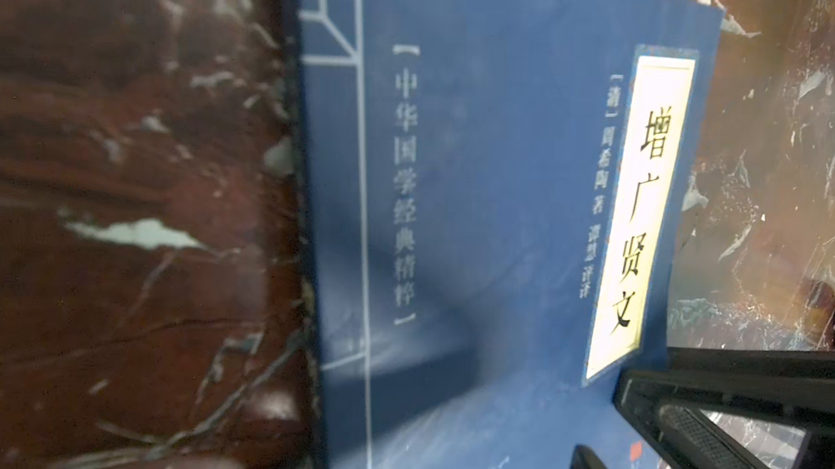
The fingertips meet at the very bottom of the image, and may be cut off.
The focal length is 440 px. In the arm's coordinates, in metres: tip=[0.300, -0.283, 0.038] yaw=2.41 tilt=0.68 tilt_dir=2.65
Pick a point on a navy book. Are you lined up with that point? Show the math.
Navy book: pixel (498, 88)
Going straight down, the gripper lands at: (421, 441)
Gap right in the picture ~ 0.020 m
Gap up in the picture ~ 0.073 m
Picture right, in the arm's axes = (cos(yaw), sin(yaw)) = (cos(2.41), sin(2.41)) = (-0.744, 0.668)
Picture up, in the arm's axes = (-sin(yaw), cos(yaw)) = (-0.668, -0.744)
Move = gap right * picture right + gap up * picture up = 0.020 * (-0.744, 0.668) + 0.073 * (-0.668, -0.744) = (-0.064, -0.041) m
New position = tip + move = (0.300, -0.283) + (-0.064, -0.041) = (0.236, -0.324) m
Distance to move = sqrt((-0.064)**2 + (-0.041)**2) = 0.076 m
Lined up (within 0.02 m)? 0.076 >= 0.02, so no
